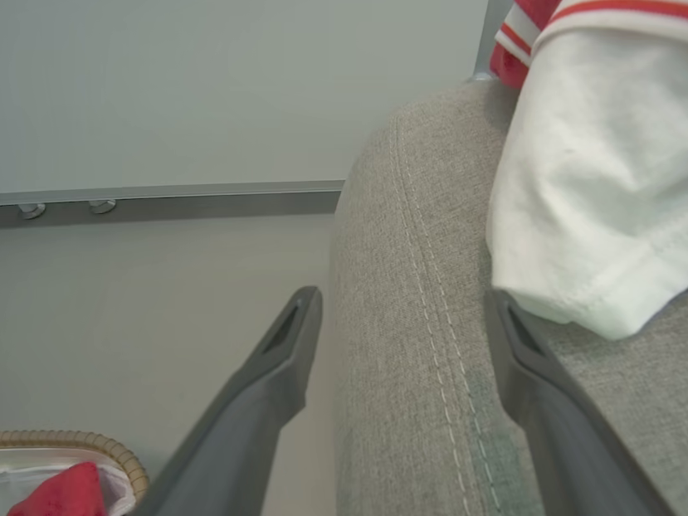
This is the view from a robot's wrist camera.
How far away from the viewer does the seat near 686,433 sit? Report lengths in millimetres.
93 mm
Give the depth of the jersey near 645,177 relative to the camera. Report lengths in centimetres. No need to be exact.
10 cm
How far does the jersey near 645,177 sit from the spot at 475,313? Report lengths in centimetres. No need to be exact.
7 cm
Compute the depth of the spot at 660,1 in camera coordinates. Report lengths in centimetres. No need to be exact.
9 cm
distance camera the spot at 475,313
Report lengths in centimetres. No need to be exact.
14 cm
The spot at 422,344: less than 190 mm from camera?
yes
